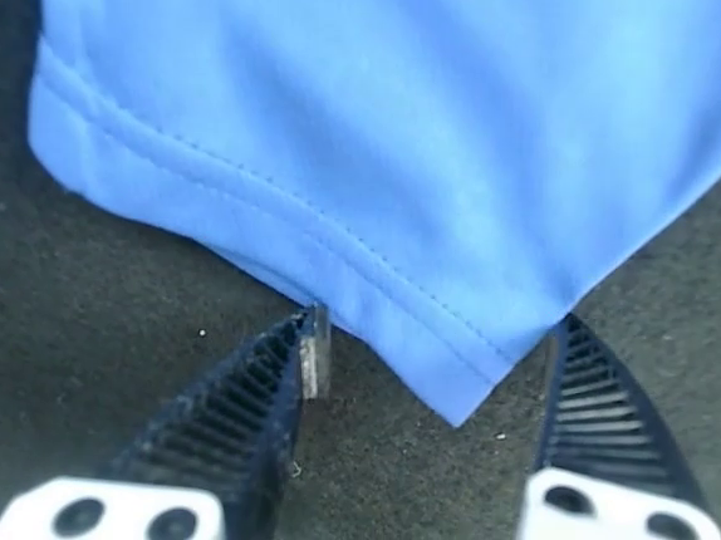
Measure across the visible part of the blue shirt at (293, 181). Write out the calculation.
Real span ≈ 13.0 cm
Edges: (59, 181), (715, 181)
Span in pixels = 715 − 59 = 656 px
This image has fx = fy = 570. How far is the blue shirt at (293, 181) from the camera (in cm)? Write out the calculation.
Distance from the camera = focal length × real span ÷ span in pixels = 570 × 13.0 ÷ 656 = 11.3 cm
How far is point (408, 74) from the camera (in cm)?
11.0
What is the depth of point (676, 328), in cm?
13.6
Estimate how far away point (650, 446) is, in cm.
8.4
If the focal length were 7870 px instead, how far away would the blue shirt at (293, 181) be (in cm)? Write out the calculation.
Distance from the camera = focal length × real span ÷ span in pixels = 7870 × 13.0 ÷ 656 = 156.0 cm
